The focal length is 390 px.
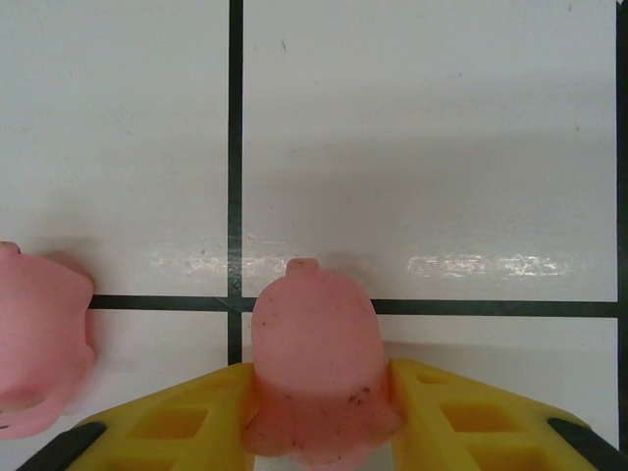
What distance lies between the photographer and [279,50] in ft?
0.344

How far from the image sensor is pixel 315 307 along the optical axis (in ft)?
0.269

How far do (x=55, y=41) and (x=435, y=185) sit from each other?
0.379 ft

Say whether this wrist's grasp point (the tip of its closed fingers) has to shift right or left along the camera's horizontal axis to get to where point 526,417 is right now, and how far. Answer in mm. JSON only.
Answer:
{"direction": "right", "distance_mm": 33}

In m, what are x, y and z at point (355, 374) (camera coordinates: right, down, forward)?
(0.009, 0.028, 0.080)

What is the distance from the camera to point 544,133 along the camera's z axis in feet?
0.323

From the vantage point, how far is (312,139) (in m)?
0.104

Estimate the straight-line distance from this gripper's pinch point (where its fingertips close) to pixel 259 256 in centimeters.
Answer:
3.6

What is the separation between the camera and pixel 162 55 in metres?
0.108

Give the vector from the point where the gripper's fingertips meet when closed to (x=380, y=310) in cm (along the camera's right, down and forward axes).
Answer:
(1.5, -1.6, 0.9)

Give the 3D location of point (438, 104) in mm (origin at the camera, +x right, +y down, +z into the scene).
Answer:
(33, -35, 101)

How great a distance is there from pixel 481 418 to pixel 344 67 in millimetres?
88

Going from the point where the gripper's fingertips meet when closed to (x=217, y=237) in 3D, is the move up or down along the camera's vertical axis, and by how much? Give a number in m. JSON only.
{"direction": "up", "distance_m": 0.035}

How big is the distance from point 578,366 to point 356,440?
0.203 feet

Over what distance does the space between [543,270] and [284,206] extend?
6.9 centimetres

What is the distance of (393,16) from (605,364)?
0.105 metres

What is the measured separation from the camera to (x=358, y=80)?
10.3cm

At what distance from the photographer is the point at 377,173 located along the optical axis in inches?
4.03

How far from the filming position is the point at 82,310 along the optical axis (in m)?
0.099

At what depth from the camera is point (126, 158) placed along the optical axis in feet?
0.357

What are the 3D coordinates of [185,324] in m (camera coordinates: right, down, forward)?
(-0.035, 0.023, 0.107)
